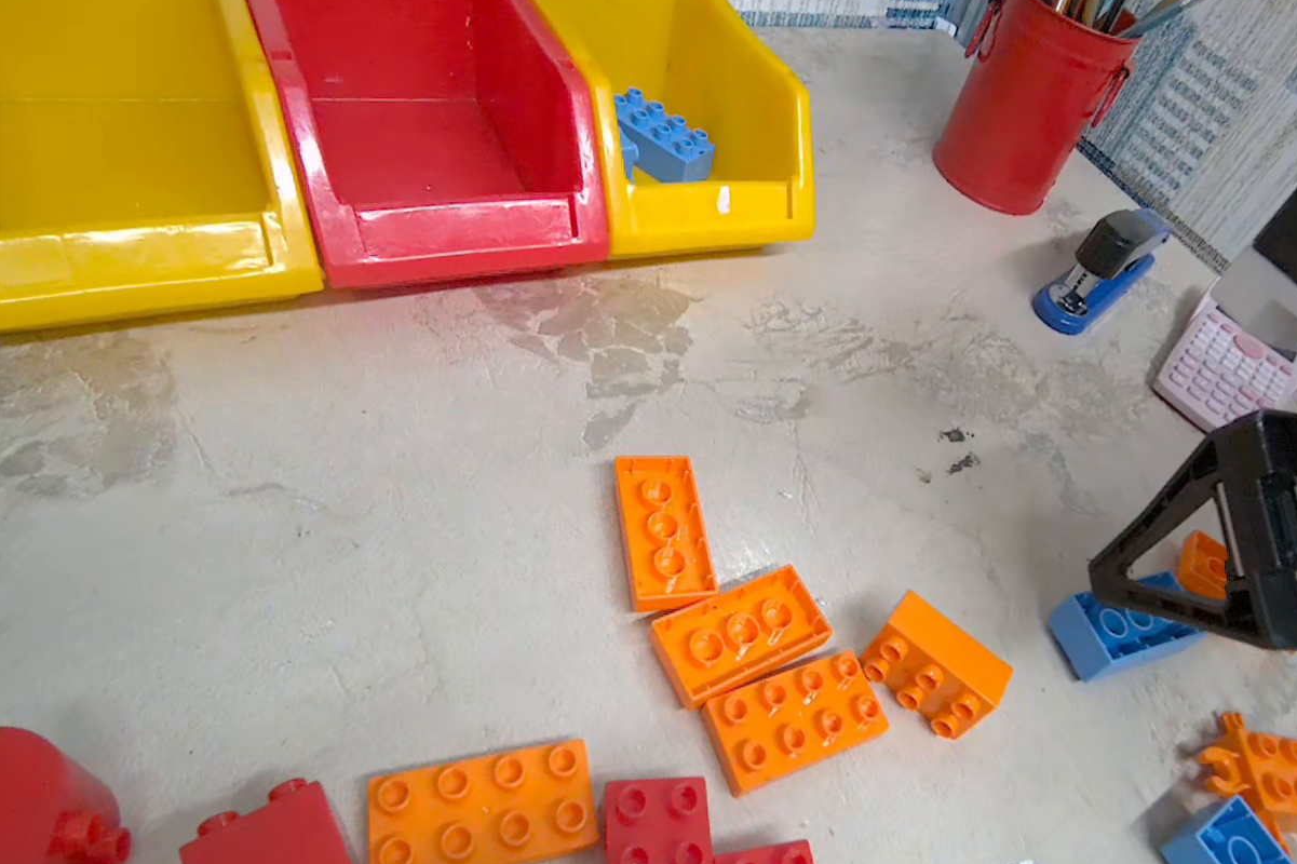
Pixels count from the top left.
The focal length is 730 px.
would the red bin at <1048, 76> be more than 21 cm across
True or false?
False
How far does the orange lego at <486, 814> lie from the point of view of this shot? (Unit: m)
Maybe 0.219 m.
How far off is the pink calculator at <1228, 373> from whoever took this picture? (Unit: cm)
47.0 cm from the camera.
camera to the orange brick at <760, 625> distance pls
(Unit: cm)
Somewhere near 27.8 cm.
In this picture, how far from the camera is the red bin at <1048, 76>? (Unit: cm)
Looks like 46.5 cm.
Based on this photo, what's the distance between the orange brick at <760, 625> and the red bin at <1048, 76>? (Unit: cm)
40.7 cm or so.
